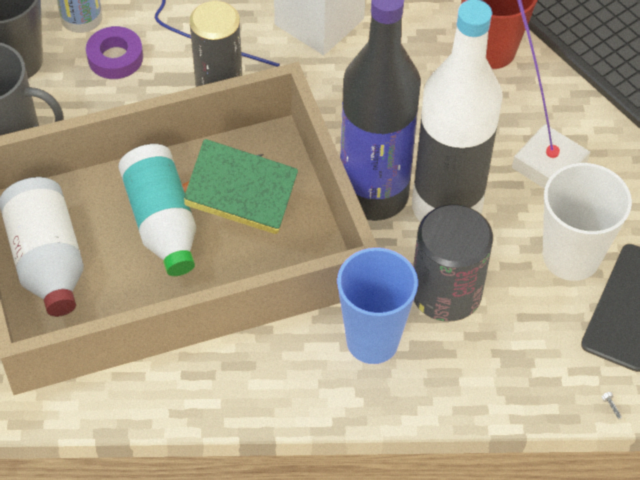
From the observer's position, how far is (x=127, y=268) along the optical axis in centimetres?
152.0

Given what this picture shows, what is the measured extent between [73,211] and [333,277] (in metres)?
0.302

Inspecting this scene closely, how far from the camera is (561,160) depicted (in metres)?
1.576

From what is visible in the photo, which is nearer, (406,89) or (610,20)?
(406,89)

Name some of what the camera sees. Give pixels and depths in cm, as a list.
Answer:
- cup (584, 210): 152.1 cm

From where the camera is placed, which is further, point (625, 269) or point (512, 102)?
point (512, 102)

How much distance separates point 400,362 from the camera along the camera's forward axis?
1.466 metres

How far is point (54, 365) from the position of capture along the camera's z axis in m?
1.420

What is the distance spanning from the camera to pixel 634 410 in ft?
4.720

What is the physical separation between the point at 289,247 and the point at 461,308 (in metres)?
0.196

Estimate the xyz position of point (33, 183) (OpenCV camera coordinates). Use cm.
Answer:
(-29.3, -5.8, 150.0)

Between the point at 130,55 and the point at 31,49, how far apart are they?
0.364ft

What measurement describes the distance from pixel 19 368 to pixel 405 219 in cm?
43.5

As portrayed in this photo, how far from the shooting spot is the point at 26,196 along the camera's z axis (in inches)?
58.66

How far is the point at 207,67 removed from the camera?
5.147 feet

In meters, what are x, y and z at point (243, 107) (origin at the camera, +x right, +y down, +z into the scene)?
(-0.083, -0.144, 1.596)

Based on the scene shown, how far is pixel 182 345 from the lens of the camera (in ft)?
4.818

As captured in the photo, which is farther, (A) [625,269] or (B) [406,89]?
(A) [625,269]
